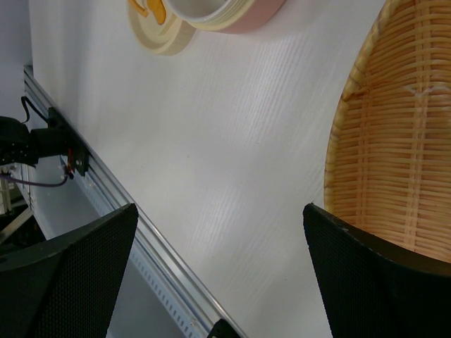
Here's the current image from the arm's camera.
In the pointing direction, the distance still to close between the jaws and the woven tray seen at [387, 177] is 38 millimetres.
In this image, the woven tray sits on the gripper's right.
